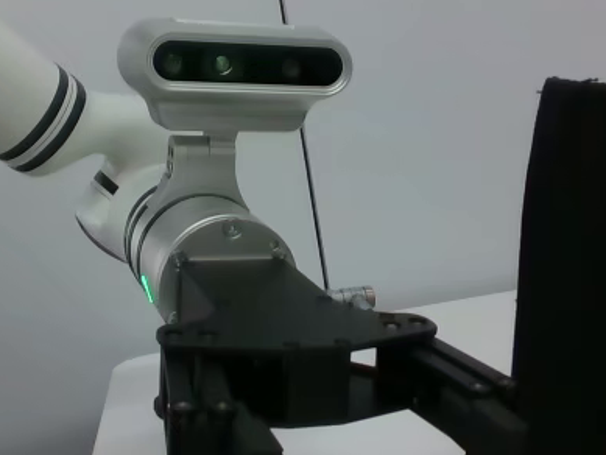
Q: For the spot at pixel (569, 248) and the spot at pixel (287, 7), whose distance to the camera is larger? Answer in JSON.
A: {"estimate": "spot at pixel (287, 7)"}
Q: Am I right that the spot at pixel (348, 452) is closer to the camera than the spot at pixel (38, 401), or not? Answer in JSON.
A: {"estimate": true}
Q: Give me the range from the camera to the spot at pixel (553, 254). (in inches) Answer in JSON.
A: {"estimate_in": 13.0}
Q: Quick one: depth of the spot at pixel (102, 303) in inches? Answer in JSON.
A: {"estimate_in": 31.8}
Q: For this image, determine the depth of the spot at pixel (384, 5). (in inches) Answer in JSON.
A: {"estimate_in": 30.8}
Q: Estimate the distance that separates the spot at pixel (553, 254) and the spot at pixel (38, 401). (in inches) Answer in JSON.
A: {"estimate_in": 23.5}
